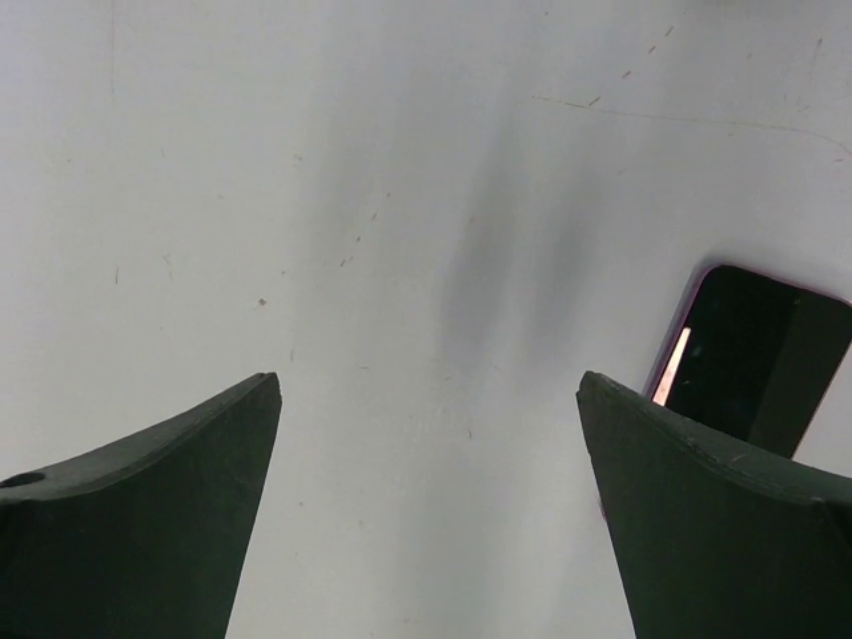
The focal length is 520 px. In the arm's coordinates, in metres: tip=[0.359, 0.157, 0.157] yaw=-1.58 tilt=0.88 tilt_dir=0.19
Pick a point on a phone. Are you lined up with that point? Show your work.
Phone: pixel (755, 346)
Where the gripper would land if lowered vertically: (490, 345)
Error right in the image ≈ 0.129 m
Error up in the image ≈ 0.001 m
Image right, in the arm's axes = (cos(yaw), sin(yaw)) = (cos(-1.58), sin(-1.58)) = (-0.009, -1.000)
Image up, in the arm's axes = (-sin(yaw), cos(yaw)) = (1.000, -0.009)
Move = error right * image right + error up * image up = 0.129 * (-0.009, -1.000) + 0.001 * (1.000, -0.009) = (0.000, -0.129) m
Goal = tip + move = (0.359, 0.157) + (0.000, -0.129) = (0.359, 0.028) m
Length of the move = sqrt(0.000^2 + (-0.129)^2) = 0.129 m
Lined up (within 0.02 m)? 0.129 >= 0.02, so no
